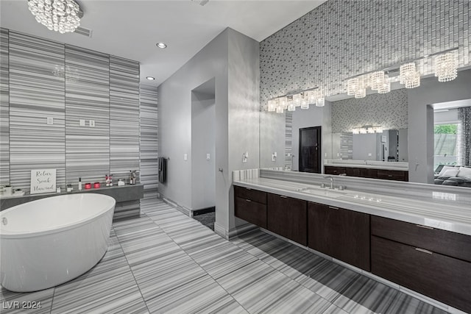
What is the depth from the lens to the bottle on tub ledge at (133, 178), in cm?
392.1
